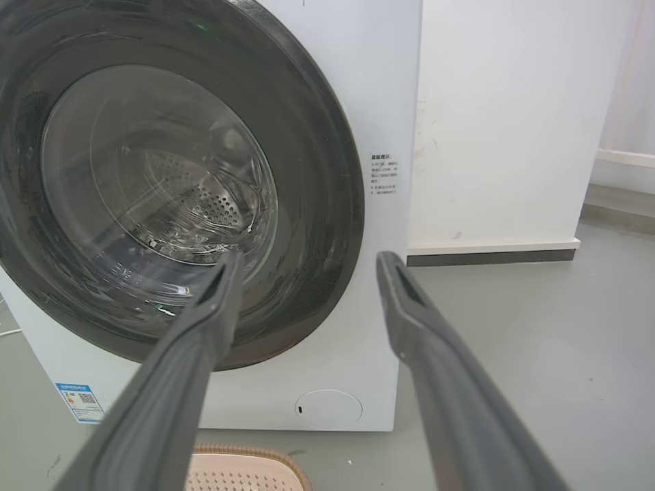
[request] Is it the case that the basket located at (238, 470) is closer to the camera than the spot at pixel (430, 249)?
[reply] yes
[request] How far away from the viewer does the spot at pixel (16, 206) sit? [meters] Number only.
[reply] 0.394
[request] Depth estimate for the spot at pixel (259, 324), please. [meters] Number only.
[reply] 0.453
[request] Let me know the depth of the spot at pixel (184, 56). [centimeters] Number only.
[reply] 31.3
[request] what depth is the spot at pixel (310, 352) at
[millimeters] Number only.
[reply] 521
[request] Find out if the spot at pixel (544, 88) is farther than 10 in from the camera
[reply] yes
